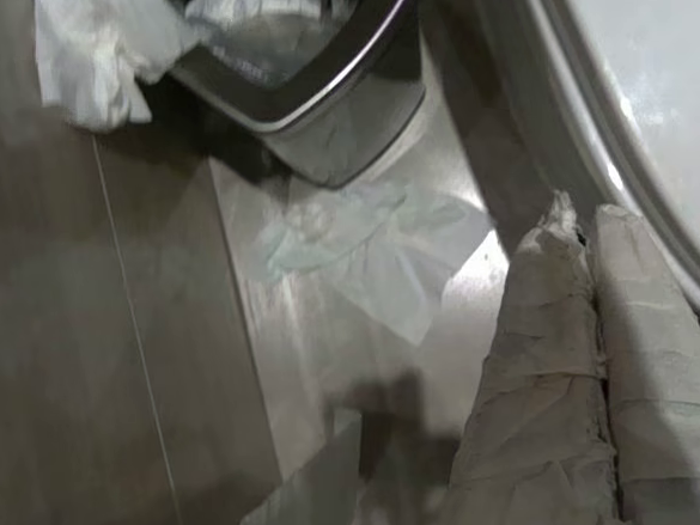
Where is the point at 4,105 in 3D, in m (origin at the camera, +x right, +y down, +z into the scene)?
(-0.208, -0.096, 0.532)

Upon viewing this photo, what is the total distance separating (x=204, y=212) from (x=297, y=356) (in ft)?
0.612

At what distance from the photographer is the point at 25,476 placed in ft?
1.458

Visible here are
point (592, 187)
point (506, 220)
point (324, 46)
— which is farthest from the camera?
point (506, 220)

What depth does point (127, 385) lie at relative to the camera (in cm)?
60.3

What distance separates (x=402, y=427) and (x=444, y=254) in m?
0.200

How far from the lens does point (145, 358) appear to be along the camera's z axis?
2.114 ft

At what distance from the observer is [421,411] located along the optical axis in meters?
0.872

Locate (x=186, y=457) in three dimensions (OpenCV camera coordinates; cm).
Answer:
(-13.0, 15.9, 66.8)

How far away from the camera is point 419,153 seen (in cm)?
88.9

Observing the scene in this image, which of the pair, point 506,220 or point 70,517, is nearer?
point 70,517

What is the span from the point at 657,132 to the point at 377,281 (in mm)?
517

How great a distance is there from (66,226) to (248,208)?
35.4 cm

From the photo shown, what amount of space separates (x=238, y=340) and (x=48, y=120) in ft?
1.177

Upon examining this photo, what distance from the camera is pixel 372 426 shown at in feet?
2.904

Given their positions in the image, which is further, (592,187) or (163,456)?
(163,456)

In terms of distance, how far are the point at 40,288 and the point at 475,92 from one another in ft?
1.768

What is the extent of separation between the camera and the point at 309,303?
2.961ft

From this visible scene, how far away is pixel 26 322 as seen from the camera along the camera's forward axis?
1.610 feet

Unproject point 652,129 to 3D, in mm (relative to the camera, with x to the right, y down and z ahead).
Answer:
(160, -71, 396)

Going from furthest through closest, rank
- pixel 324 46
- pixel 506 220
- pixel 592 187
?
pixel 506 220
pixel 324 46
pixel 592 187

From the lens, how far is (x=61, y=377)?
0.510m

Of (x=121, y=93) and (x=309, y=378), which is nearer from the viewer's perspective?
(x=121, y=93)
